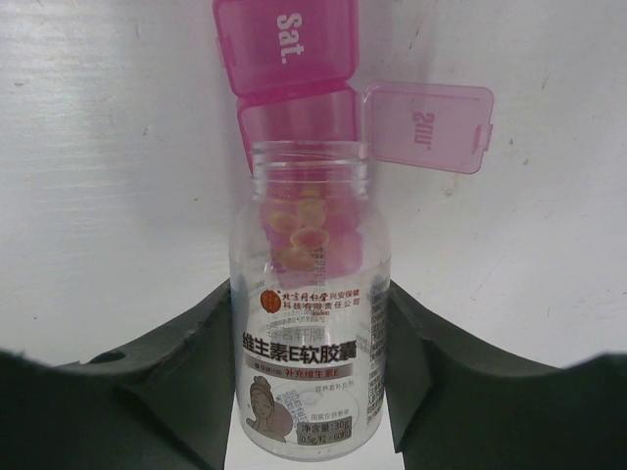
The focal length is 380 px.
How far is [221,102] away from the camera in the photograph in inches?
5.30

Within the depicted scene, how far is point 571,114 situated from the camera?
17.0 centimetres

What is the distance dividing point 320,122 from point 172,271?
101 millimetres

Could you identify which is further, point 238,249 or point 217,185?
point 217,185

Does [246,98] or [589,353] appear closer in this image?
[246,98]

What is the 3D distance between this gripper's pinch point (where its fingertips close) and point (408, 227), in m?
0.07

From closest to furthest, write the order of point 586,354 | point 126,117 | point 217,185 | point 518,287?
1. point 126,117
2. point 217,185
3. point 518,287
4. point 586,354

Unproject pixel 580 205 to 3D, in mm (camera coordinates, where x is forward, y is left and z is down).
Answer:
(209, -147, -18)

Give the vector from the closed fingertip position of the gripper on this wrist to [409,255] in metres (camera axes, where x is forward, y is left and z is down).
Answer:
(0.055, -0.052, -0.008)

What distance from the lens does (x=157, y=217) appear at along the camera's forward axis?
15.7cm

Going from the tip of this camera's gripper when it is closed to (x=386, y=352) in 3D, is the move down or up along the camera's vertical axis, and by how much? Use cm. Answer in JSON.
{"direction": "down", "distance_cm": 1.9}

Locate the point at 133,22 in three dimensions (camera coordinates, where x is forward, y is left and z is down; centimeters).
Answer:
(11.4, 5.5, -6.5)

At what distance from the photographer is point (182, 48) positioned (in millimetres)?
121

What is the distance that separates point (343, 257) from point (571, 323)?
0.895 ft

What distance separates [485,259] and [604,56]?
11.1cm

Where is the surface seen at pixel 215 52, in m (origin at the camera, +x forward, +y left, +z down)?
(0.124, 0.033, -0.061)

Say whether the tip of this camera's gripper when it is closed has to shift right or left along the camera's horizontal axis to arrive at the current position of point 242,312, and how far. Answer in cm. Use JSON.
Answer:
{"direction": "left", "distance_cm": 1.9}

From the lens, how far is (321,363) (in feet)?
0.34

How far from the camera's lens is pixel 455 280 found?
22.5cm

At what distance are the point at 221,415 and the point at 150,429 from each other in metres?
0.05

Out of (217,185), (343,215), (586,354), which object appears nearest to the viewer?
(343,215)

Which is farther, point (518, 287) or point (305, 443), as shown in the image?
point (518, 287)

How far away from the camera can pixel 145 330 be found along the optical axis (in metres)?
0.20

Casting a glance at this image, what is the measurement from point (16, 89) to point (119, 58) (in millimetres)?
33

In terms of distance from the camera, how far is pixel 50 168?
0.14 metres

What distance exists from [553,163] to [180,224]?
0.585 feet

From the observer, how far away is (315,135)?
0.12 meters
